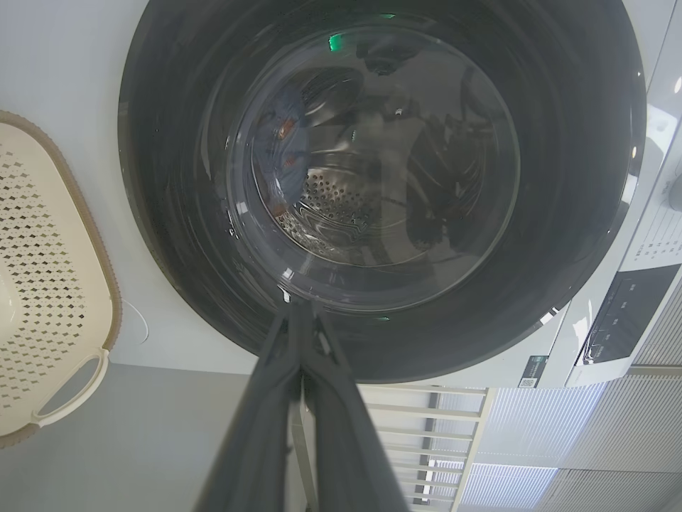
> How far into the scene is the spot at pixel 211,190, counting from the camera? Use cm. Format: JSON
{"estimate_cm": 35.0}
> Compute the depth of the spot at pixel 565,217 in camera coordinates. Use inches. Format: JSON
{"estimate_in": 12.5}
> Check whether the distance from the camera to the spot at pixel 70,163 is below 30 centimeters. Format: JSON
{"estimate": false}
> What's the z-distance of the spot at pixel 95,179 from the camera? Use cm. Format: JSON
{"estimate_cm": 36.8}
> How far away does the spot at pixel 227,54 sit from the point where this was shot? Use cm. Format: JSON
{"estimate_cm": 27.4}
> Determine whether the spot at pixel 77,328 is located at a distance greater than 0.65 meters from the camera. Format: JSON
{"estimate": false}
